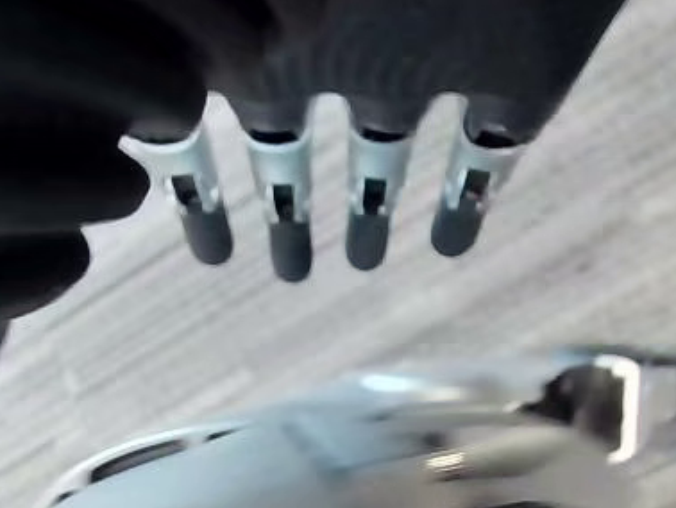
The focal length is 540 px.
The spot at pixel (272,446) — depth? Its depth is about 20.2 centimetres.
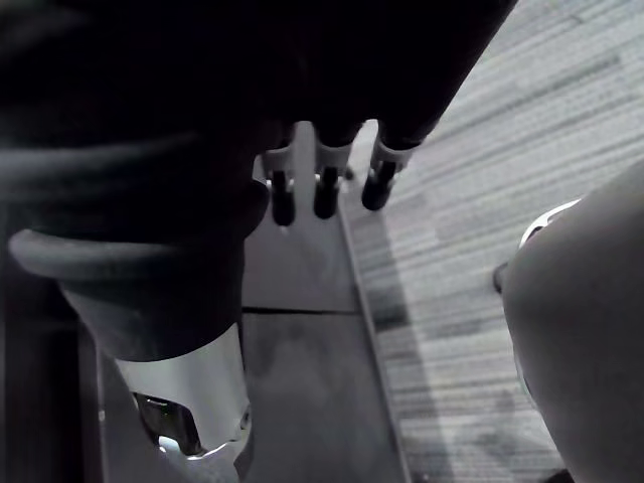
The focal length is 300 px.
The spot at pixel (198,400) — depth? Its depth is about 6.8 centimetres.
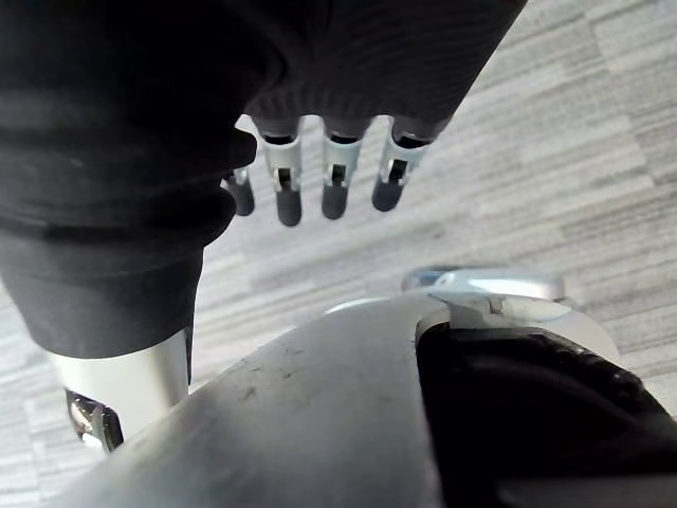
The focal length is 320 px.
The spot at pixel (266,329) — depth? Its depth is about 69.8 centimetres.
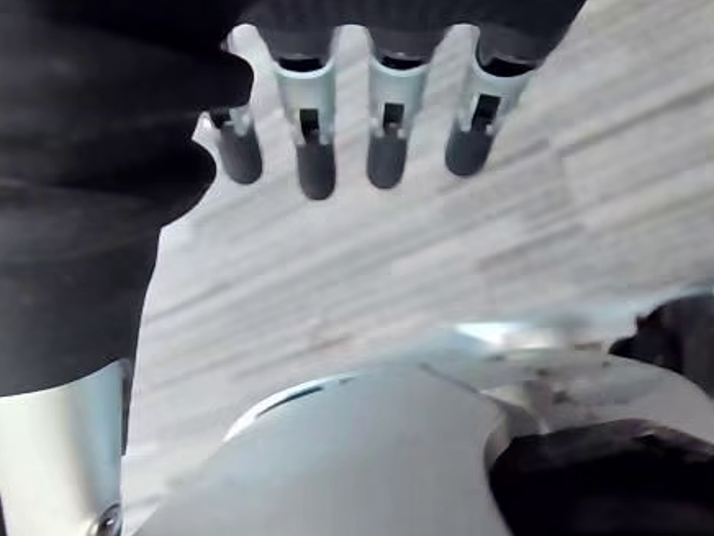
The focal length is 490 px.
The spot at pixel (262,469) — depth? Its depth is about 8.3 centimetres.
